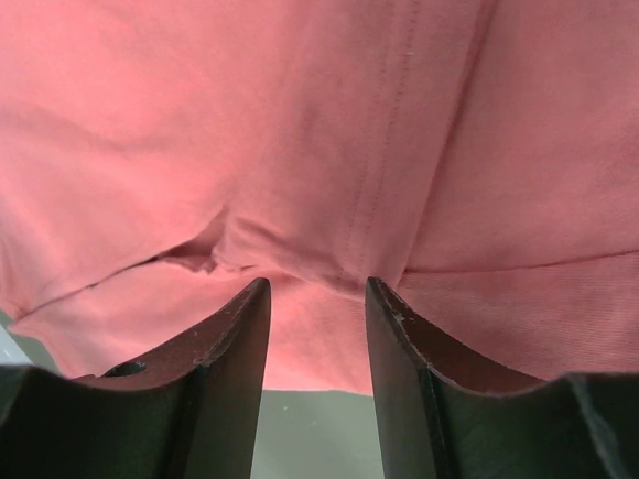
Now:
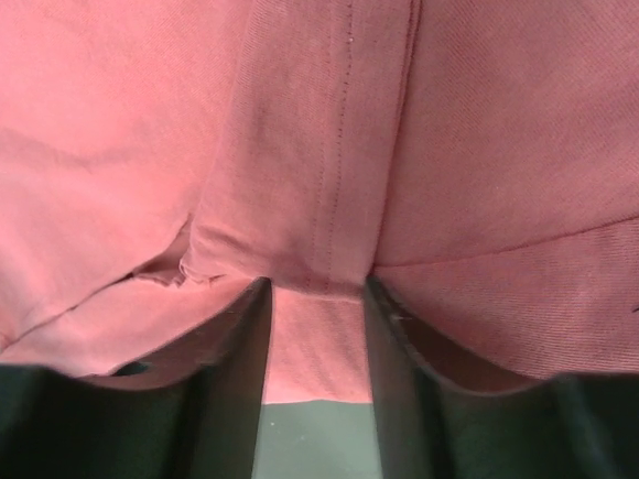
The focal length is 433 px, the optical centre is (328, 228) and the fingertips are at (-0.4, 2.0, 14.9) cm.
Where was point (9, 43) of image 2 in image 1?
[51, 25]
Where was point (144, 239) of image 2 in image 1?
[175, 225]
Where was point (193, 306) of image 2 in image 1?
[216, 294]
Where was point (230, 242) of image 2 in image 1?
[266, 236]
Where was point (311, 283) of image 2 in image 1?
[341, 282]
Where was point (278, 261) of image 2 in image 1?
[312, 258]
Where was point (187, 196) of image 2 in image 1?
[225, 188]
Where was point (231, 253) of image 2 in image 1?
[266, 246]
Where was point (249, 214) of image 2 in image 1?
[288, 210]
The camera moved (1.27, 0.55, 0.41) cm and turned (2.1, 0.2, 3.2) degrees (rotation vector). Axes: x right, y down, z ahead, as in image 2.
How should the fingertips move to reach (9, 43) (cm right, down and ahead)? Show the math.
Match in image 1: (51, 25)
Lens distortion: small
Without the rotation = (51, 25) rotated by (-2.1, -0.2, -3.2) degrees = (43, 59)
Shift in x = 43 − 9 = 34 px
Pixels from centre = 43 − 328 = -285 px
Depth = (focal length × move right − pixels from centre × move ahead) ÷ shift = (433 × 1.27 − (-285) × 0.41) ÷ 34 = (549.91 − (-116.85)) ÷ 34 = 666.76 ÷ 34 = 19.6 cm
Right of the camera ≈ -14.6 cm
Down from the camera ≈ -8.5 cm
Offset = (right, down, depth) − fingertips = (-14.6, -8.5, 19.6) − (-0.4, 2.0, 14.9) = (-14.2, -10.5, 4.7) cm
If I closed now, would that point be between the fingertips? no
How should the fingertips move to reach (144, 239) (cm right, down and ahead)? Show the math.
Match in image 1: (175, 225)
Lens distortion: small
Without the rotation = (175, 225) rotated by (-2.1, -0.2, -3.2) degrees = (174, 249)
Shift in x = 174 − 144 = 30 px
Pixels from centre = 174 − 328 = -154 px
Depth = (focal length × move right − pixels from centre × move ahead) ÷ shift = (433 × 1.27 − (-154) × 0.41) ÷ 30 = (549.91 − (-63.14)) ÷ 30 = 613.05 ÷ 30 = 20.4 cm
Right of the camera = (x − centre x) × depth ÷ focal length = (144 − 328) × 20.4 ÷ 433 = -8.7 cm
Down from the camera = (y − centre y) × depth ÷ focal length = (239 − 228) × 20.4 ÷ 433 = 0.5 cm
Offset = (right, down, depth) − fingertips = (-8.7, 0.5, 20.4) − (-0.4, 2.0, 14.9) = (-8.3, -1.5, 5.5) cm
If I closed now, would that point be between the fingertips? no
